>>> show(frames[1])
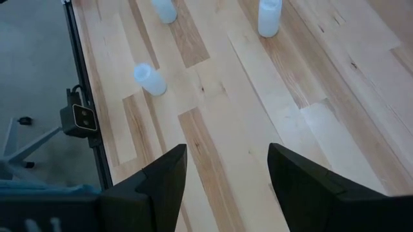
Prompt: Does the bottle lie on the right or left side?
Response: right

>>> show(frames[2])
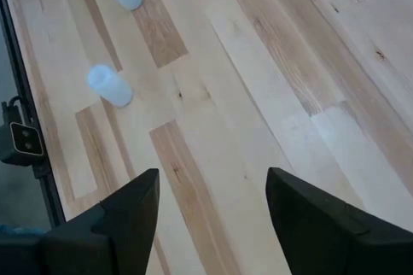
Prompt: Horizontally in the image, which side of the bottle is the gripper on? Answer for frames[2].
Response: right

